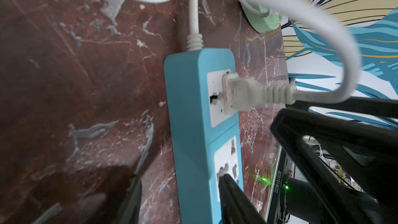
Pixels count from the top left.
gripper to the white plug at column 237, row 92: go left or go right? Right!
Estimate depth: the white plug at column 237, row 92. I'd say 11.1 centimetres.
